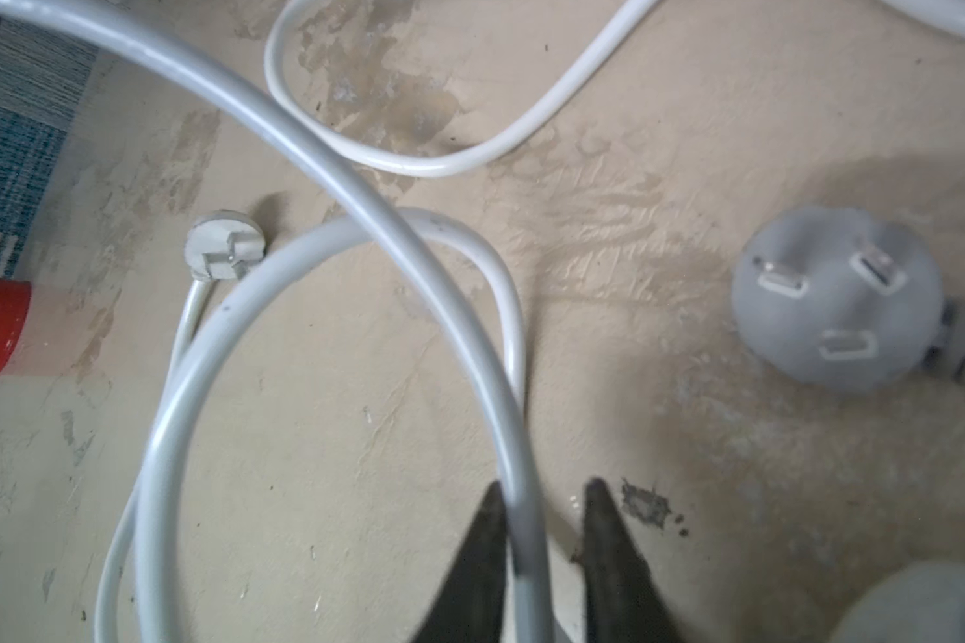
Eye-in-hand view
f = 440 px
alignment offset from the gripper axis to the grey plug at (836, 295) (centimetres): right 5.4, up 4.5
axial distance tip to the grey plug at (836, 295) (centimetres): 1.0
